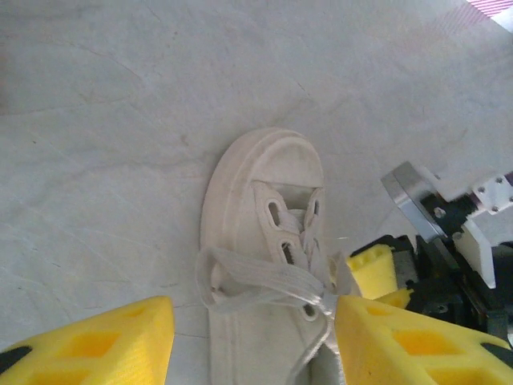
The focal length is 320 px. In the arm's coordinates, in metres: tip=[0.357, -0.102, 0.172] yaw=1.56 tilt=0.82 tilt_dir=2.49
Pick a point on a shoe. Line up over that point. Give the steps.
Shoe: at (291, 320)
Going straight down, the gripper lands at: (134, 276)
Error right in the image ≈ 0.094 m
Error up in the image ≈ -0.031 m
Image right, in the arm's axes = (cos(yaw), sin(yaw)) = (cos(1.56), sin(1.56)) = (0.011, 1.000)
Image up, in the arm's axes = (-sin(yaw), cos(yaw)) = (-1.000, 0.011)
Move = error right × image right + error up × image up = 0.094 × (0.011, 1.000) + (-0.031) × (-1.000, 0.011) = (0.032, 0.094) m
Target = tip + move = (0.357, -0.102) + (0.032, 0.094) = (0.389, -0.008) m
Length of the move = √(0.032² + 0.094²) = 0.099 m
Lined up before the move (within 0.02 m)? 0.099 ≥ 0.02, so no
